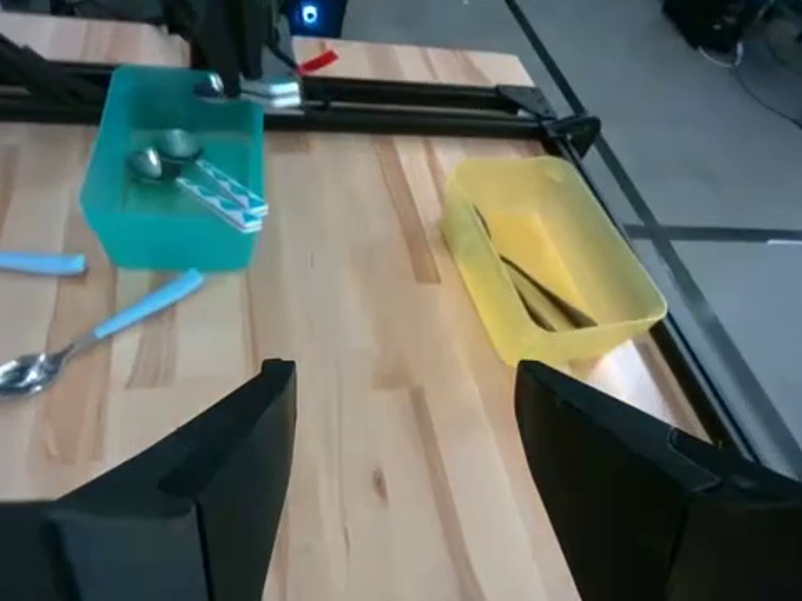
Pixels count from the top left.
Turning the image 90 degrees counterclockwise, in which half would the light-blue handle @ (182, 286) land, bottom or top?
bottom
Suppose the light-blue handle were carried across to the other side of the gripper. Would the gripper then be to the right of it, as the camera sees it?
no
